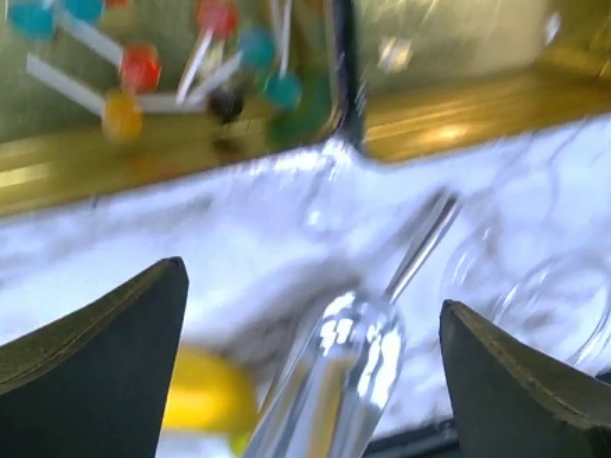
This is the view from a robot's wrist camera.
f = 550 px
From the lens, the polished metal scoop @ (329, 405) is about 25.1 centimeters away.
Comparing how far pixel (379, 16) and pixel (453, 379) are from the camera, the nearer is pixel (453, 379).
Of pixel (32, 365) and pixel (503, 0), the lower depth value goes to pixel (32, 365).
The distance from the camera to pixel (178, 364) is 24.9 centimeters.
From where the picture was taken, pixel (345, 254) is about 28.1 centimeters away.
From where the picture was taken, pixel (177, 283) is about 15.6 centimeters away.
